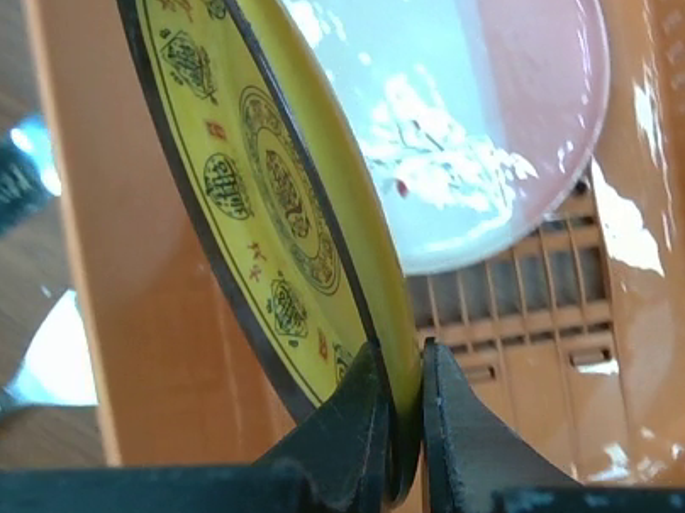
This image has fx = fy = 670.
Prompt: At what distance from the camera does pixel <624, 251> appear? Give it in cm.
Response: About 34.7 centimetres.

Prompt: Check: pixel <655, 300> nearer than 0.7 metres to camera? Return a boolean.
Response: True

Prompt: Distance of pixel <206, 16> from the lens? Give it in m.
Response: 0.158 metres from the camera.

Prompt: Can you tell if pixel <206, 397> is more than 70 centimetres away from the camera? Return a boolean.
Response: False

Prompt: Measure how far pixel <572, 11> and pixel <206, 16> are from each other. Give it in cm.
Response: 24.3 centimetres or so.

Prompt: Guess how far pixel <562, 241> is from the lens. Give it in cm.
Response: Estimated at 35.1 centimetres.

